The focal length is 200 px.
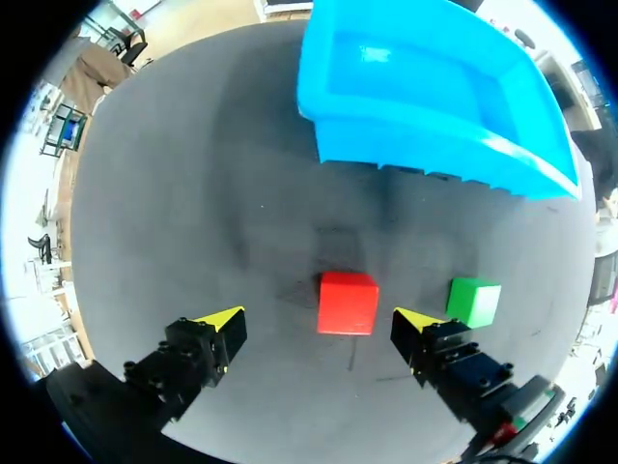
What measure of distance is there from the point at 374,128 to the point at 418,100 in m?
0.10

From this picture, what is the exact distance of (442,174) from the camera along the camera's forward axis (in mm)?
122

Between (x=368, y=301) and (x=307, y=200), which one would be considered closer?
(x=368, y=301)

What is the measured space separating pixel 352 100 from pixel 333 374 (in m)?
0.17

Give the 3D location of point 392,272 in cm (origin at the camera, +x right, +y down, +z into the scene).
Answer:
(4.8, 2.3, 12.5)

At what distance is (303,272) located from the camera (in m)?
0.13

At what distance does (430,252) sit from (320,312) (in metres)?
0.08

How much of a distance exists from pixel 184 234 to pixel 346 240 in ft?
0.39

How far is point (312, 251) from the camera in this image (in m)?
0.13

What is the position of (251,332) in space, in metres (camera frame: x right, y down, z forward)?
(-0.048, 0.069, 0.129)

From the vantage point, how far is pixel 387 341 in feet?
0.41

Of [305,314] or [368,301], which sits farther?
[305,314]

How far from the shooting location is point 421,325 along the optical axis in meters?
0.08

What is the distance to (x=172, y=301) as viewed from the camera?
0.13 meters

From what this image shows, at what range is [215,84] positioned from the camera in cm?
12.7

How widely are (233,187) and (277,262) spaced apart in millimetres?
60

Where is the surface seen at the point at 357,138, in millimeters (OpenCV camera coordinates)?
(18, -44, 84)

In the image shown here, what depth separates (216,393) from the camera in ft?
0.43

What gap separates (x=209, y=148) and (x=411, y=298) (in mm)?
184

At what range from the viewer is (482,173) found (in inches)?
3.80
